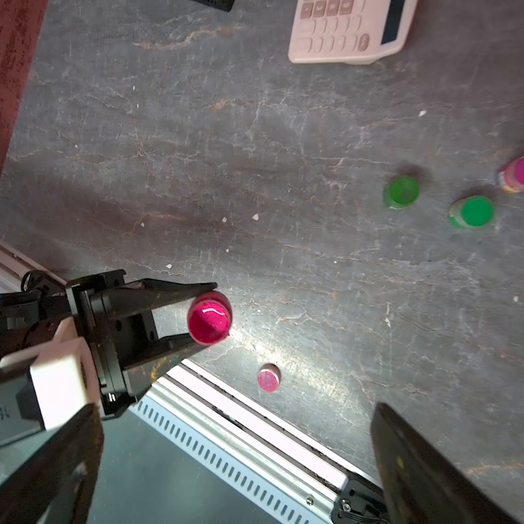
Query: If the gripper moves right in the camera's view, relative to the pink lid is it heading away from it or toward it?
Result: toward it
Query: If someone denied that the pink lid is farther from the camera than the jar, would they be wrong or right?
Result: wrong
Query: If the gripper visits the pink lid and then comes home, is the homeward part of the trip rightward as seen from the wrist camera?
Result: no
